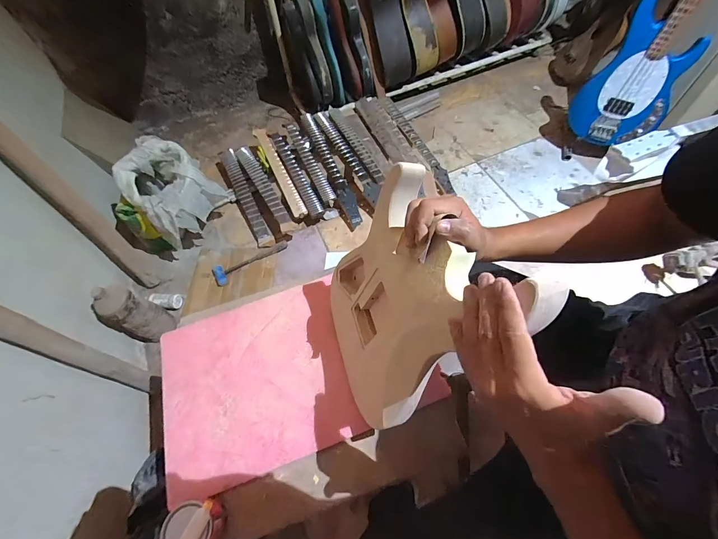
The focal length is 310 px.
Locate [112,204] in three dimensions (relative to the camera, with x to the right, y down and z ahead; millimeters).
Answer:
(-974, -258, 1239)

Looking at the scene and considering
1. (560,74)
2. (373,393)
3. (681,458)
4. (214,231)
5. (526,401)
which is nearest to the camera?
(526,401)

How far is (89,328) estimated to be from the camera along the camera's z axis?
3.155 ft

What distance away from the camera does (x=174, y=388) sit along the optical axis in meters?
0.639

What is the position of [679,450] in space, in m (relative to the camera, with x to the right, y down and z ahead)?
(0.280, 0.158, 0.274)

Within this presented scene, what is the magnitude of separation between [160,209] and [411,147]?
3.339 feet

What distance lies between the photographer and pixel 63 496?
0.642m

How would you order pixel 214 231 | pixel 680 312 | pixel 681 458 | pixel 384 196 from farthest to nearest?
1. pixel 214 231
2. pixel 384 196
3. pixel 680 312
4. pixel 681 458

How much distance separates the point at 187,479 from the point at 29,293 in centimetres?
76.2

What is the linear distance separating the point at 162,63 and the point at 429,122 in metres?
1.263

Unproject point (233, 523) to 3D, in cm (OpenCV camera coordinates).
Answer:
(-21.2, 42.7, 52.8)

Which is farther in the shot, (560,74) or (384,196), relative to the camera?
(560,74)

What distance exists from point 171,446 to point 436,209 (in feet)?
2.080

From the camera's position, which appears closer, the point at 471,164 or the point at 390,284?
the point at 390,284

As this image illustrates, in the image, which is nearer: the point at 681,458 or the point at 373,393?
the point at 681,458

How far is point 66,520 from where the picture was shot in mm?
630

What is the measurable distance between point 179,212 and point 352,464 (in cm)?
96.6

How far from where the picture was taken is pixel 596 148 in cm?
136.2

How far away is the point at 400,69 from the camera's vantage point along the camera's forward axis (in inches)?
58.70

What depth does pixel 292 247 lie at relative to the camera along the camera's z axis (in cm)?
126.7

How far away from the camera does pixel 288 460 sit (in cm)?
55.8

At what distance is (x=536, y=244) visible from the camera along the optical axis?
1.302 feet

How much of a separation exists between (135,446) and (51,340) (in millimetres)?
378
